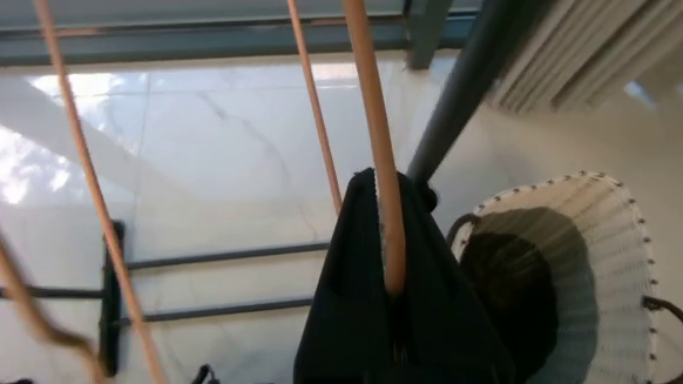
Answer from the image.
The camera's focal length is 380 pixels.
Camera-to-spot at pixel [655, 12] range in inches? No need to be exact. approximately 31 inches
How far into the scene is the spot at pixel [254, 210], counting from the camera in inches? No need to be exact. approximately 43 inches
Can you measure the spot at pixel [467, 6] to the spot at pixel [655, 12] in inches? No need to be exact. approximately 19 inches
